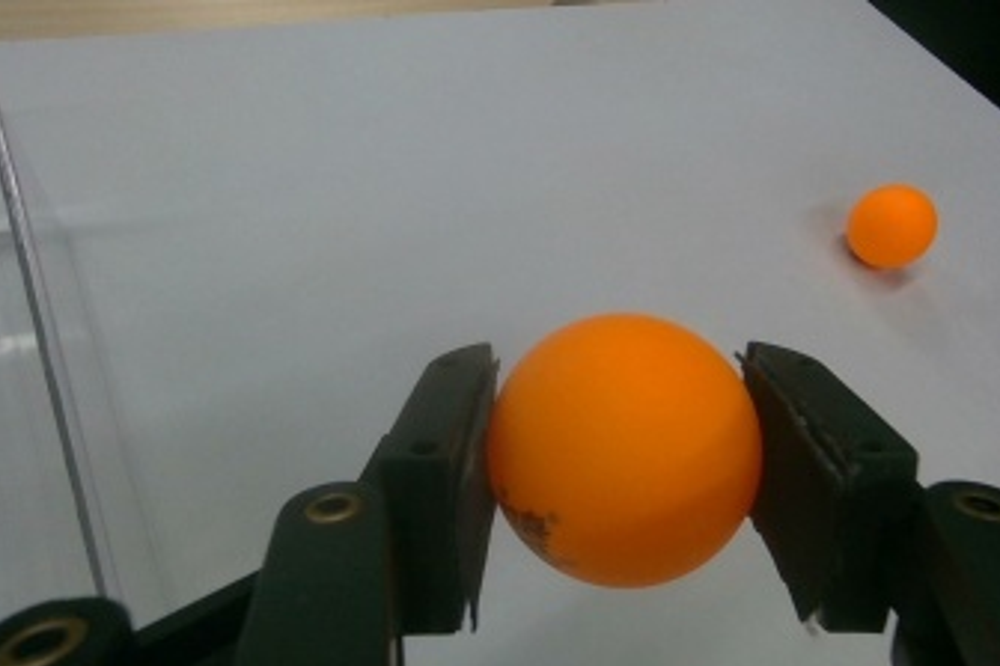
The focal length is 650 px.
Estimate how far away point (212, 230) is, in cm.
24.1
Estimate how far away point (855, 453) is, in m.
0.07
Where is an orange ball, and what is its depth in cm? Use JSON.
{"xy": [623, 438], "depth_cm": 7.5}
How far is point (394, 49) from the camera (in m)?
0.33
